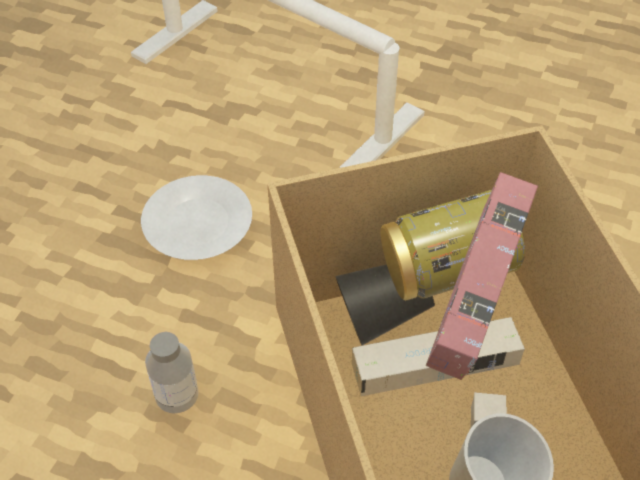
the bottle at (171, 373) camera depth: 94.7 centimetres
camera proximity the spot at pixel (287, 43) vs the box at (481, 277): the box at (481, 277)
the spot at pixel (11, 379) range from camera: 103.2 centimetres
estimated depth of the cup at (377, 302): 97.9 centimetres
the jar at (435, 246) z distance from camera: 90.8 centimetres
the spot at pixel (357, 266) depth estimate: 106.1 centimetres
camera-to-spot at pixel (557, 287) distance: 100.7 centimetres
